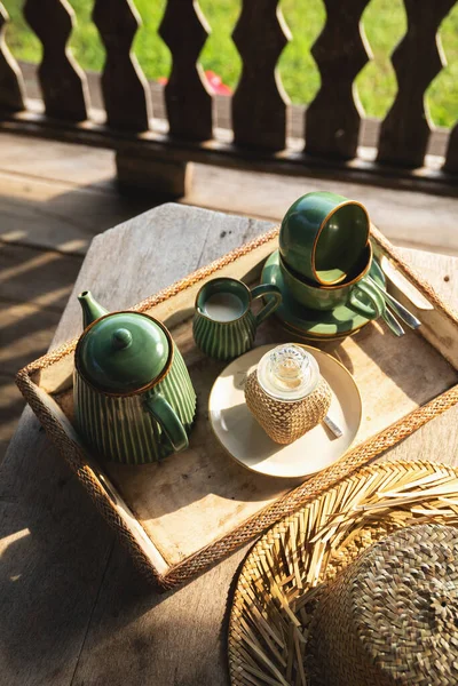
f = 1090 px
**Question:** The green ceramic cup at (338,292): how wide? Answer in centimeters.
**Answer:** 10.0 centimeters

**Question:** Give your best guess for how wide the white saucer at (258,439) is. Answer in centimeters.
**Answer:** 15.0 centimeters

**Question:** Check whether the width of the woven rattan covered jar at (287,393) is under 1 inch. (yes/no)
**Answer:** no

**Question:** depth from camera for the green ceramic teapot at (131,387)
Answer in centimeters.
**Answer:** 99.5 centimeters

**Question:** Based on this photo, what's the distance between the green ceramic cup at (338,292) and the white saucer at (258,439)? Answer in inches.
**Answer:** 6.8 inches

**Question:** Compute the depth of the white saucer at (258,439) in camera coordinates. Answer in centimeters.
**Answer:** 109.4 centimeters

